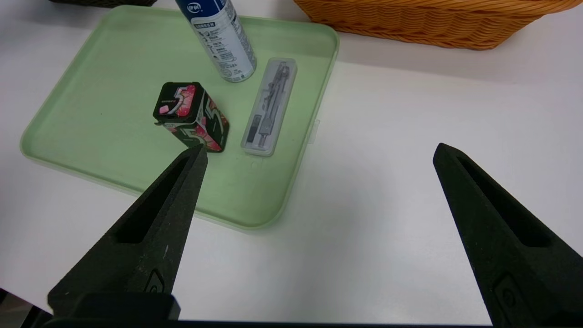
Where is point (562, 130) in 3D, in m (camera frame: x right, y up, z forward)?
(0.259, 0.035, 0.282)

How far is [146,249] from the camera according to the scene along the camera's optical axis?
71 mm

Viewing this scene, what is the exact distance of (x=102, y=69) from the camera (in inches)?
16.91

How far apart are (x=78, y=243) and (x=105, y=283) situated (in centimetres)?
34.5

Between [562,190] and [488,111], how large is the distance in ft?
0.317

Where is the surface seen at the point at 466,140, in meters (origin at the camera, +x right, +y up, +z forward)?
(0.173, 0.026, 0.295)

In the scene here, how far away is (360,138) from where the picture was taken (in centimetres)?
31.6

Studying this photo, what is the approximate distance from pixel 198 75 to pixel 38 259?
285 millimetres

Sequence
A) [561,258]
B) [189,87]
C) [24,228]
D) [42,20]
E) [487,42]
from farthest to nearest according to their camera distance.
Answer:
[42,20], [24,228], [487,42], [189,87], [561,258]

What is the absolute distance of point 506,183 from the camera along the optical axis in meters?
0.272

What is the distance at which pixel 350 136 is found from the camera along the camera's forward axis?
0.319 m

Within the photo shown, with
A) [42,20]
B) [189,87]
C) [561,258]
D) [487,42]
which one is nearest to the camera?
[561,258]

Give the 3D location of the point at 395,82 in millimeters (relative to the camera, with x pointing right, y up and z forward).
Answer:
(115, 95, 334)

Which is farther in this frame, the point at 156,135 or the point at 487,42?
the point at 156,135

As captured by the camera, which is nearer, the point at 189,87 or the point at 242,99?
the point at 189,87

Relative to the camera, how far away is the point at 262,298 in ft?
0.899

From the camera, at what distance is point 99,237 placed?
1.083 feet

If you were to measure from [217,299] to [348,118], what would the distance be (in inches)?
9.02

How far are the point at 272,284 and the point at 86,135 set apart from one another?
0.316 metres

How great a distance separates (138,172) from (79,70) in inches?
8.70

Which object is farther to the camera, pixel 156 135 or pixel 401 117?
pixel 156 135

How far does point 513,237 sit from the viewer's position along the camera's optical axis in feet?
0.229

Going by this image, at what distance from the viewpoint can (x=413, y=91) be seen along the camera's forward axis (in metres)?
0.326
